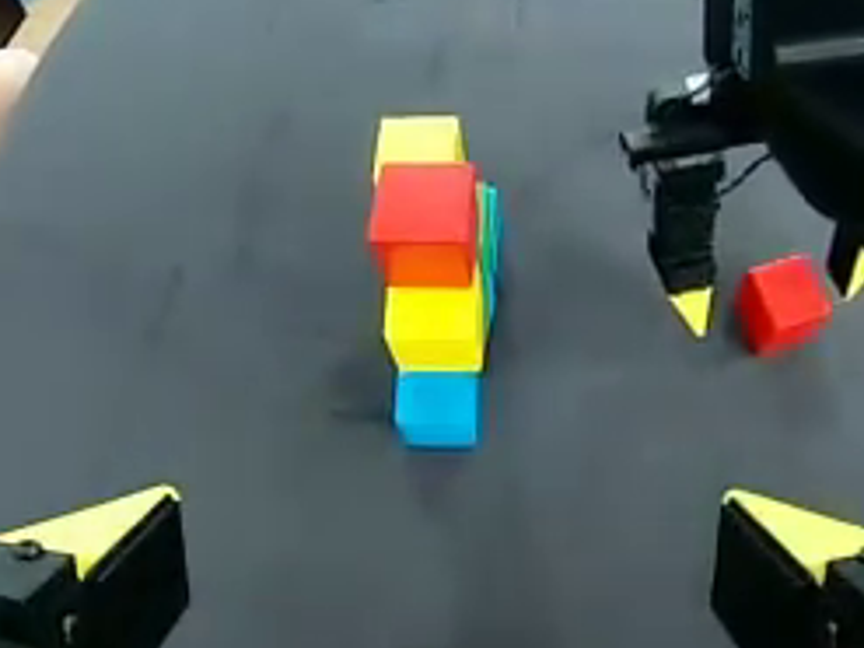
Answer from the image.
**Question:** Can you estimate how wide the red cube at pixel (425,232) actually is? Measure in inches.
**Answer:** Maybe 1.3 inches.

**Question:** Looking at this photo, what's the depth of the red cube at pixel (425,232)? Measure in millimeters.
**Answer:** Its depth is about 222 millimeters.

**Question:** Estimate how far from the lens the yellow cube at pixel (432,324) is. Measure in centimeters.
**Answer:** The camera is 23.7 centimeters from the yellow cube at pixel (432,324).

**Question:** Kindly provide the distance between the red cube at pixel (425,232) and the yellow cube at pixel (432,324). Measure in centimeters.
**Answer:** Around 3.3 centimeters.

